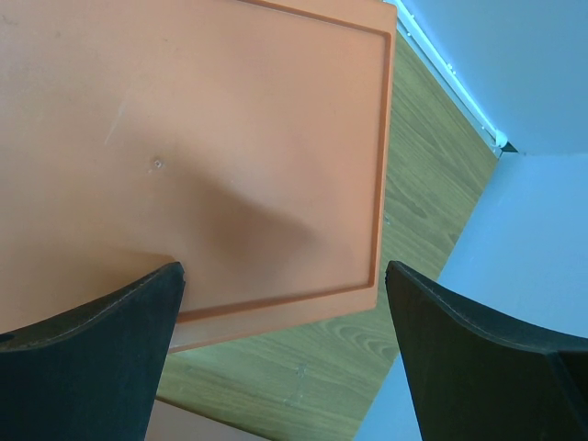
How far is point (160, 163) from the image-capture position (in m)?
0.142

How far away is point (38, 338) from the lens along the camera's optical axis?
7.4cm

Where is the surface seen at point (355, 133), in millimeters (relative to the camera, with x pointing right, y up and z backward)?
(30, 45, -184)

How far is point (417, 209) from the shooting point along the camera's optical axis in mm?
422

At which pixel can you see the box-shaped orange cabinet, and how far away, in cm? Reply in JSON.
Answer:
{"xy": [184, 138], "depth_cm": 14.5}

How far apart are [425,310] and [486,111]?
445 mm

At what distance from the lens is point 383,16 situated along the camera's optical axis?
17.7 centimetres

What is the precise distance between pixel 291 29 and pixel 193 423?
0.314 metres

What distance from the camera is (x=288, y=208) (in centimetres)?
17.3

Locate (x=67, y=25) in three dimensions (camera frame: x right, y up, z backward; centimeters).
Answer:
(-7.7, 6.7, -12.0)

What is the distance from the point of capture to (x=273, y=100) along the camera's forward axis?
6.31 inches

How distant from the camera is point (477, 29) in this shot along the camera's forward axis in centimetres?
36.1

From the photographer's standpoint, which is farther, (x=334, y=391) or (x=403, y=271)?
(x=334, y=391)

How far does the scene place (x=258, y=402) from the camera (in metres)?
0.360

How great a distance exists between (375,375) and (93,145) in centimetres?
41.0

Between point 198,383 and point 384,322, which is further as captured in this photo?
point 384,322

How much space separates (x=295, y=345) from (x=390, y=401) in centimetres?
16.5
